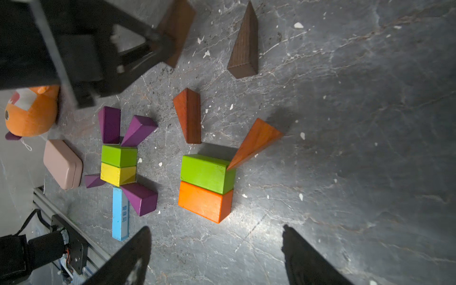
In the pointing direction, the distance still to close between the jaws and the glossy green brick @ (203, 171) is 86 millimeters.
Seen from the wrist camera, the glossy green brick @ (203, 171) is offset from the fingertips by 20 millimeters left.
From the fingertips, the distance to the orange brick @ (209, 204) comes to 83 millimeters.
